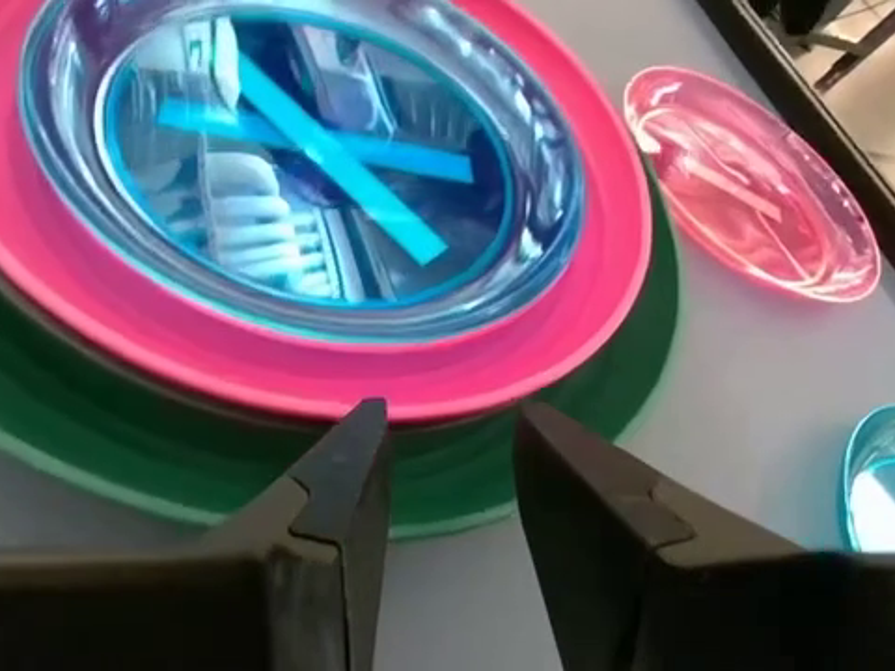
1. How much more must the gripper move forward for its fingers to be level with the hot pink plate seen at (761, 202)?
Looks like 23.1 cm.
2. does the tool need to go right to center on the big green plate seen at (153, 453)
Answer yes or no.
No.
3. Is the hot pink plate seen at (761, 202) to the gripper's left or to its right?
Right, no doubt.
